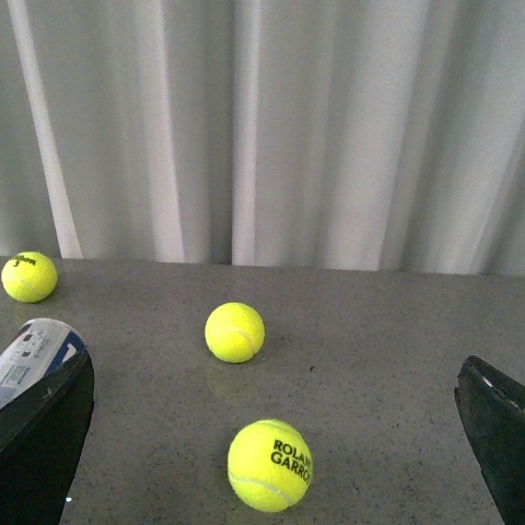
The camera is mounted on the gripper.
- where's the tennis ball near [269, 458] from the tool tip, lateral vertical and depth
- Right 19 millimetres, down 216 millimetres and forward 133 millimetres
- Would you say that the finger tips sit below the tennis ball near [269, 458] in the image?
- No
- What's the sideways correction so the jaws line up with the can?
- Left 192 millimetres
